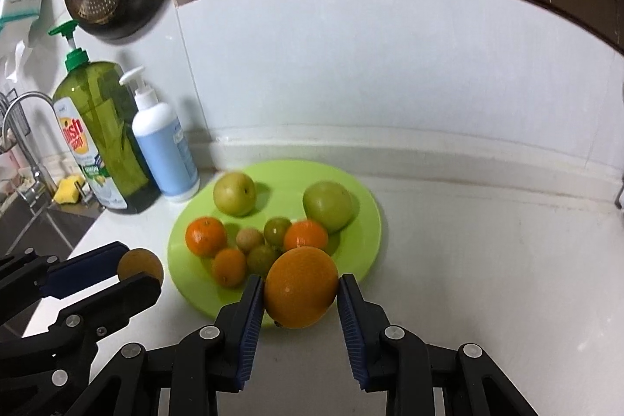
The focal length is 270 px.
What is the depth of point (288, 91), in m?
0.302
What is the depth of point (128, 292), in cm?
9.8
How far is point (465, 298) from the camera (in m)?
0.197
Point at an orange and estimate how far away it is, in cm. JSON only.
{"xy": [300, 287], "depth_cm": 10.6}
